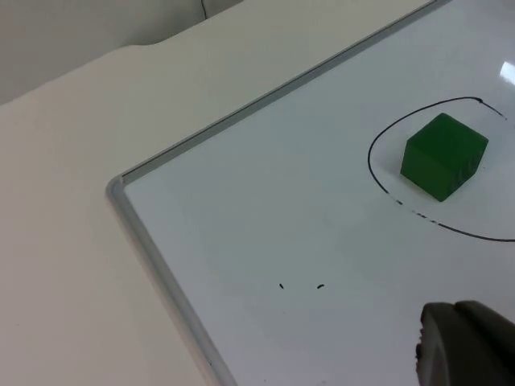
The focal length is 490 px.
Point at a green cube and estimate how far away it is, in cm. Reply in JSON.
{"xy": [443, 155], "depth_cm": 42.8}
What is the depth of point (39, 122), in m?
0.60
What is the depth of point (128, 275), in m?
0.46
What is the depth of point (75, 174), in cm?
54.4
